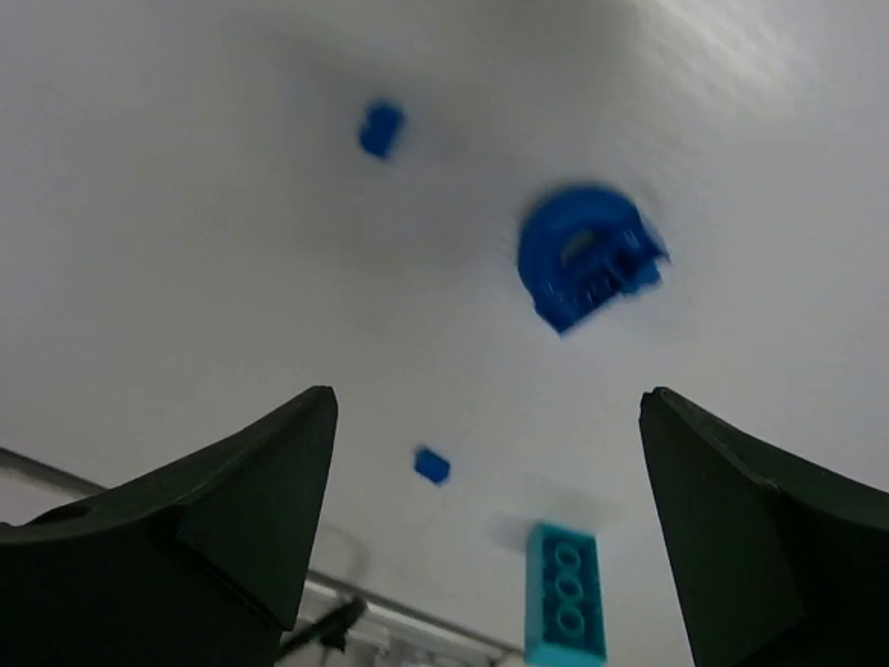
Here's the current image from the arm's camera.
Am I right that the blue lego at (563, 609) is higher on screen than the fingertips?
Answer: No.
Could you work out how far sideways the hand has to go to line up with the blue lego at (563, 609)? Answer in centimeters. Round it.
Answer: 3 cm right, more or less.
